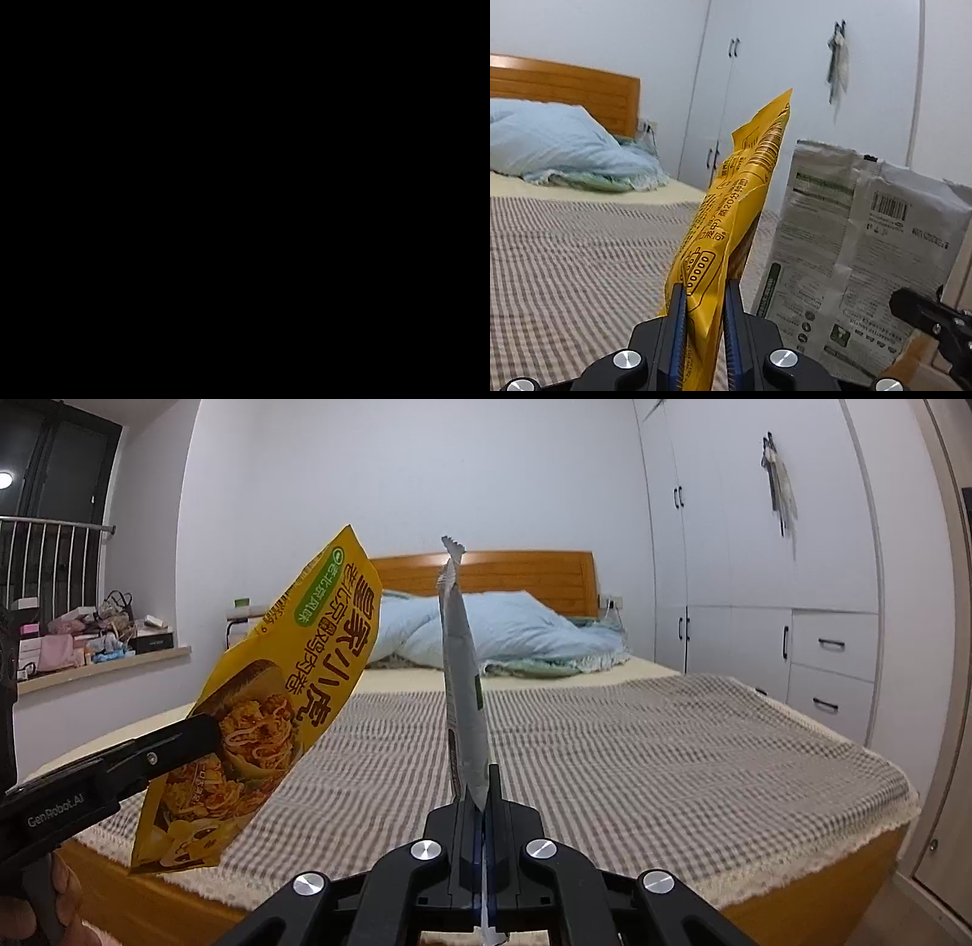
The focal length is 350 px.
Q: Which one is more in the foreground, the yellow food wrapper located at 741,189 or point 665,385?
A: point 665,385
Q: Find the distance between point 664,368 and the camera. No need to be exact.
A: It's roughly 3 inches from the lens.
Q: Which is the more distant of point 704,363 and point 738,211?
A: It's point 738,211.
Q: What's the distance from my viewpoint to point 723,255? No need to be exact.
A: Close to 5 inches.
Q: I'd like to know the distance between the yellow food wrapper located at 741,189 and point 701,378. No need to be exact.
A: It's about 3 inches.
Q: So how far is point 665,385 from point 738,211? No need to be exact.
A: Around 3 inches.
